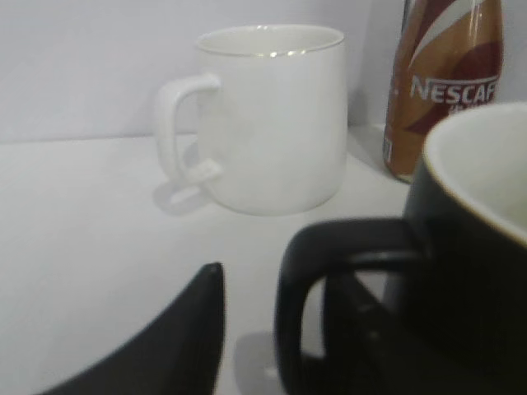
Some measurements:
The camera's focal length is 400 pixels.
What about the white mug near (268, 115), within 0.2 m of the jaw tips?
Answer:
yes
